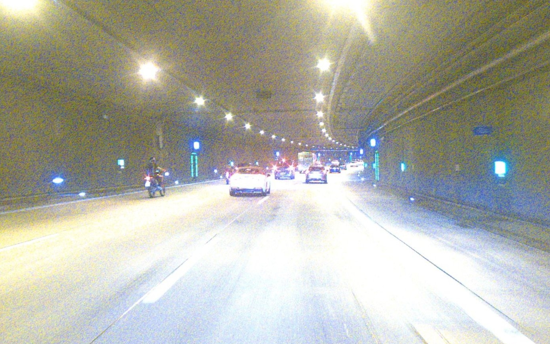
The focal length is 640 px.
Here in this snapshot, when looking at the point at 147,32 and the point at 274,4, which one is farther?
the point at 147,32

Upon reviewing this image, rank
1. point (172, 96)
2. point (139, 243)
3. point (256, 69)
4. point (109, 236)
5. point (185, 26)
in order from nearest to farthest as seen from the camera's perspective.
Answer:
point (139, 243) → point (109, 236) → point (185, 26) → point (256, 69) → point (172, 96)

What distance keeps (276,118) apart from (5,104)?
29.9 metres

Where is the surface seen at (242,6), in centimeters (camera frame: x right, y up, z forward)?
(-77, 376, 1528)

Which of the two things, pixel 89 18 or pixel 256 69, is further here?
pixel 256 69

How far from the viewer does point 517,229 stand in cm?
1426

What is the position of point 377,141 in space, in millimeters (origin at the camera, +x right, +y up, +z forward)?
(8686, 2423, 53878)

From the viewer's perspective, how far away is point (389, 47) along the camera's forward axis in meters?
21.1

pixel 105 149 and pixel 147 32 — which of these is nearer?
pixel 147 32

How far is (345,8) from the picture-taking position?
1567 cm

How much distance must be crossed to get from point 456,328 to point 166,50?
53.6 ft

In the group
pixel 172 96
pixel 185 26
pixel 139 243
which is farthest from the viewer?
pixel 172 96

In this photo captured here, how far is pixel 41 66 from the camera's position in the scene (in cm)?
2348

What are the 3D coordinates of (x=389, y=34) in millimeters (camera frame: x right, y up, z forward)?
(3382, 3878, 18783)

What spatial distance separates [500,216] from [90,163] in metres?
21.3

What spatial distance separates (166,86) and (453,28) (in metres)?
15.4

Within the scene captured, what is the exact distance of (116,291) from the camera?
25.4 feet

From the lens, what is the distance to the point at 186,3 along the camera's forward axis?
14.9 metres

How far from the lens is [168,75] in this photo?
2514 cm

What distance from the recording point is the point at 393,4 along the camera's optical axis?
14270 mm

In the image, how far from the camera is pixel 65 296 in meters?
7.42

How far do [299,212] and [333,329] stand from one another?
14490 millimetres

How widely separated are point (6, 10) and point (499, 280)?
1253 cm
